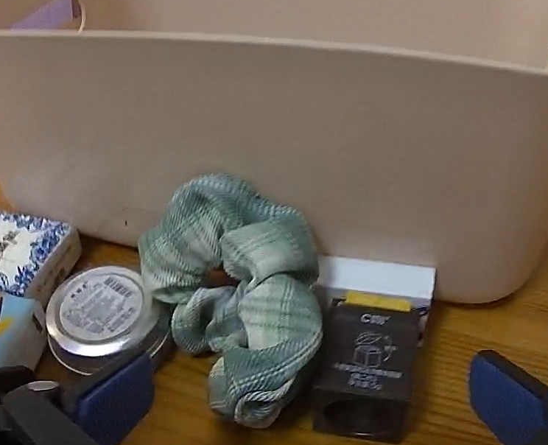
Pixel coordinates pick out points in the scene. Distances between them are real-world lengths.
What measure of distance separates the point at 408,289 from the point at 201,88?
103 mm

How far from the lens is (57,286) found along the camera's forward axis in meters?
0.24

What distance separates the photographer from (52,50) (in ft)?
0.59

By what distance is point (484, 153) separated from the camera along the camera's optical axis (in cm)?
16.4

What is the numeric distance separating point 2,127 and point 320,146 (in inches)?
5.73

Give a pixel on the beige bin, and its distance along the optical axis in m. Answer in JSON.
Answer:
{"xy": [279, 126], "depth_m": 0.176}

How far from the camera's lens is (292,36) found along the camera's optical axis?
358 mm

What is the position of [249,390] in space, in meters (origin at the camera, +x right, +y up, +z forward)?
(-0.008, -0.049, 0.157)

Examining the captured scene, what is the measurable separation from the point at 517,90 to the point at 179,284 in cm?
13.5

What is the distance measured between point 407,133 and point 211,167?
72 millimetres

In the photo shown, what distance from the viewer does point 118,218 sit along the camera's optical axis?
0.24 meters

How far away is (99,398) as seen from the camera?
10.5 cm

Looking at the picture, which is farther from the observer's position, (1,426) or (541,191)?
(541,191)

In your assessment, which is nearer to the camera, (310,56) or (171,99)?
(310,56)

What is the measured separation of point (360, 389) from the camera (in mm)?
168

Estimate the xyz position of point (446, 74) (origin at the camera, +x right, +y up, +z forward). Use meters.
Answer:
(0.049, 0.043, 0.148)

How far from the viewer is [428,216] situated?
0.615 ft

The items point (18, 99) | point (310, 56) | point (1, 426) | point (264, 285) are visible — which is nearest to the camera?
point (1, 426)

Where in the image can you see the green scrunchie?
[242, 284]
